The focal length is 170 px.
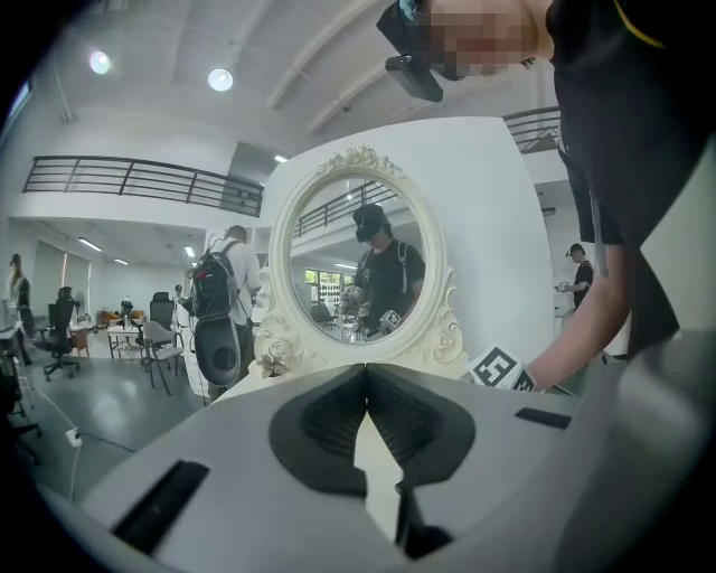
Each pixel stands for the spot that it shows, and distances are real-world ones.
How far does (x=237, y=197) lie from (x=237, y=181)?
644mm

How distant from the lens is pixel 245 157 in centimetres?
477.3

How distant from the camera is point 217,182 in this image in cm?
417.3

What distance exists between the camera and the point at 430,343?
0.694 m

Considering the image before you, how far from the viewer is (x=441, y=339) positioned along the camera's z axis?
69.6 centimetres

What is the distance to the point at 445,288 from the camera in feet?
2.366

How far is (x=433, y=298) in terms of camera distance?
71.1 cm

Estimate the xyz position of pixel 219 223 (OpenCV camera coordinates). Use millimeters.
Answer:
(-4482, -1890, 4227)

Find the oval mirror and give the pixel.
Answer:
(358, 263)

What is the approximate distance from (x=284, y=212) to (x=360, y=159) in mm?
459

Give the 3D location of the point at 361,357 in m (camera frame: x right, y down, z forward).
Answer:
(-0.001, 0.318, 0.684)

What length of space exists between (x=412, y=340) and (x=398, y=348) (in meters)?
0.067

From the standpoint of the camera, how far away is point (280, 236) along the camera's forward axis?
70.9cm

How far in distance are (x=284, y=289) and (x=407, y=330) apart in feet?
1.868

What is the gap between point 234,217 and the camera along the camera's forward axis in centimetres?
458.8
